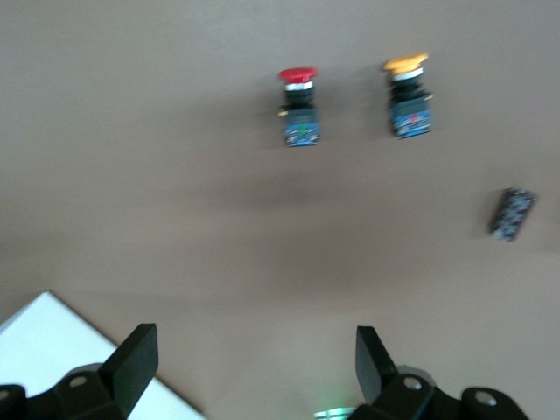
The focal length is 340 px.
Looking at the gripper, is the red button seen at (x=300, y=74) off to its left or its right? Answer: That's right.
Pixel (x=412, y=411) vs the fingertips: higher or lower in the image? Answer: Pixel (x=412, y=411) is lower in the image.
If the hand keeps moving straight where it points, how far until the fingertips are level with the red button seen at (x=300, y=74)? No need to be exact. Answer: I'd say 0.20 m.
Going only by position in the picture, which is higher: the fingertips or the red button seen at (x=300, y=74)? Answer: The red button seen at (x=300, y=74) is higher in the picture.
